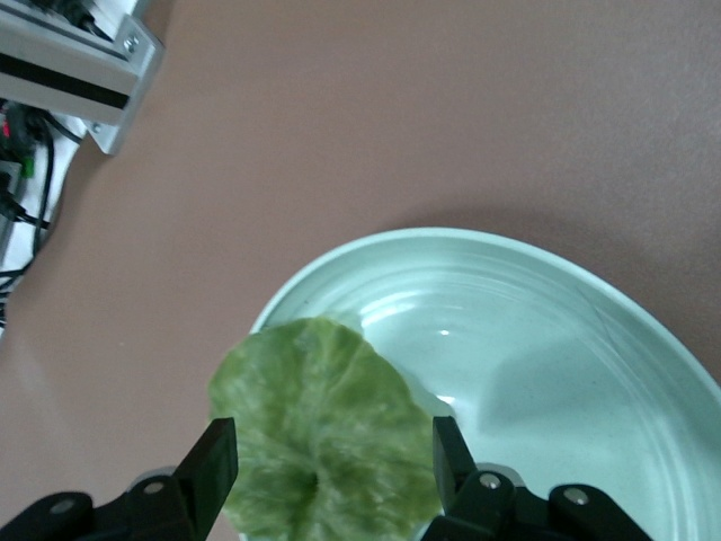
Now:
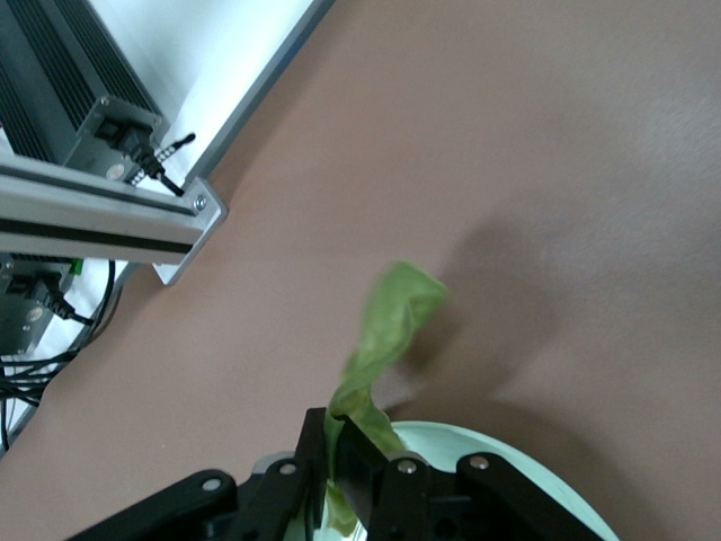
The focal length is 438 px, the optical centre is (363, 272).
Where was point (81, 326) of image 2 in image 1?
[35, 227]
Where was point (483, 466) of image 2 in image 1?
on the gripper
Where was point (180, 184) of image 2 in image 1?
[113, 34]
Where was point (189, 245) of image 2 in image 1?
[125, 95]
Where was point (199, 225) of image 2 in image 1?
[133, 70]
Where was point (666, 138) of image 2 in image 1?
out of view
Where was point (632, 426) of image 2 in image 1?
[693, 192]
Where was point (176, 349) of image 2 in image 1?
[125, 228]
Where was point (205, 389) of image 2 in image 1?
[157, 266]
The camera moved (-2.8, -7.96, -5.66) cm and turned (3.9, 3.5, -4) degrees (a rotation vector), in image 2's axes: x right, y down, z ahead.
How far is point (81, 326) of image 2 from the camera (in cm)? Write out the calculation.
Match in image 1: (35, 227)
Lens distortion: small
With the camera's turn undone = (35, 227) rotated by (-3.9, -3.5, 4) degrees = (-3, 231)
Parallax in y = 231 − 326 = -95 px
Pixels from centre = 231 − 272 = -41 px
Depth = (focal length × move down − pixels from centre × move ahead) ÷ parallax = (438 × (-7.96) − (-41) × (-5.66)) ÷ (-95) = (-3486.48 − 232.06) ÷ (-95) = -3718.54 ÷ (-95) = 39.1 cm
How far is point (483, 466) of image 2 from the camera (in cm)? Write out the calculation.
Match in image 1: it moves with the camera, so can't triangulate
Depth ≈ 10.9 cm
